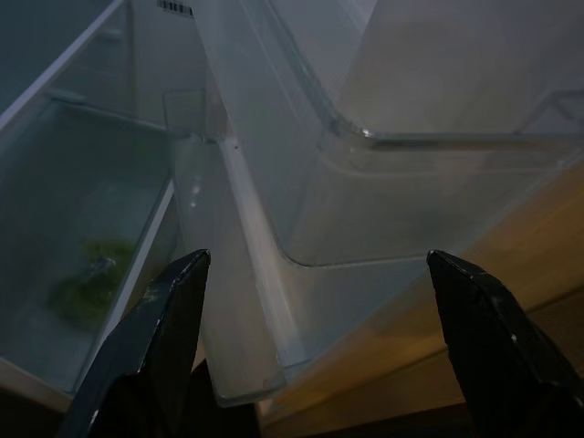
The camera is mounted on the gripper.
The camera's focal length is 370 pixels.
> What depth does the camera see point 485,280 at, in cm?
About 8.6 cm
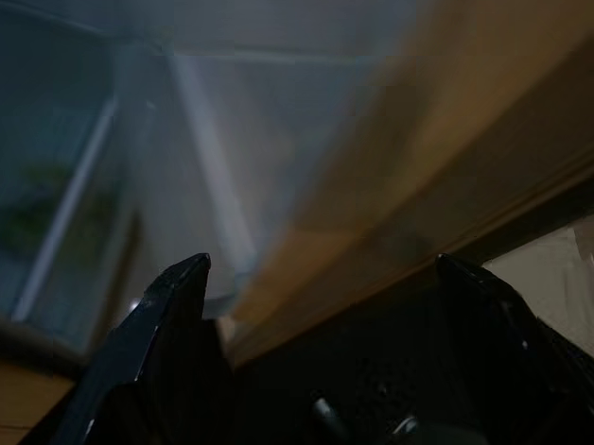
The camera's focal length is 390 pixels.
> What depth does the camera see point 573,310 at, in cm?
About 93.8 cm
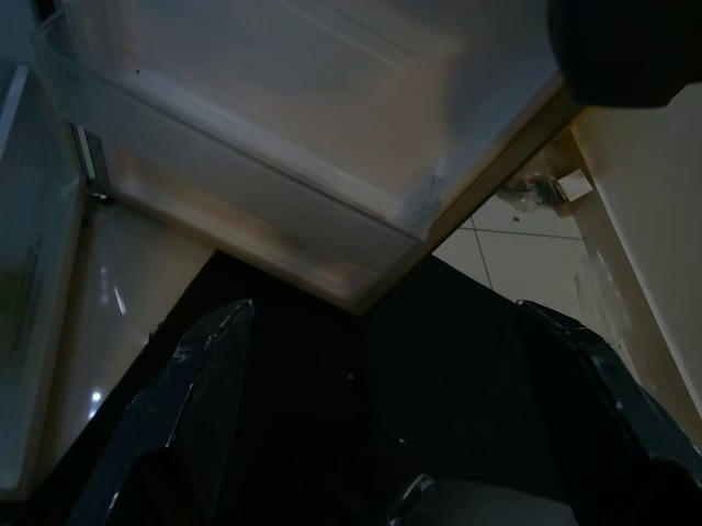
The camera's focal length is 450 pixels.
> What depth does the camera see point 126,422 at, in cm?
About 6.9 cm
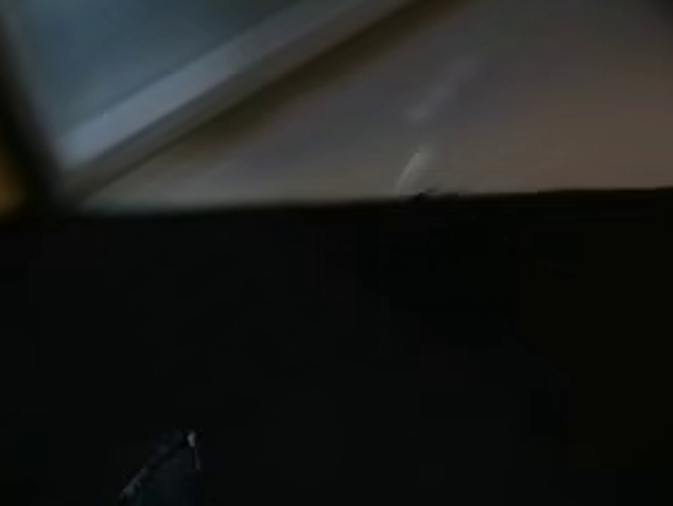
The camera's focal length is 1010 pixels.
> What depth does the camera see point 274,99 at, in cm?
About 74.2 cm
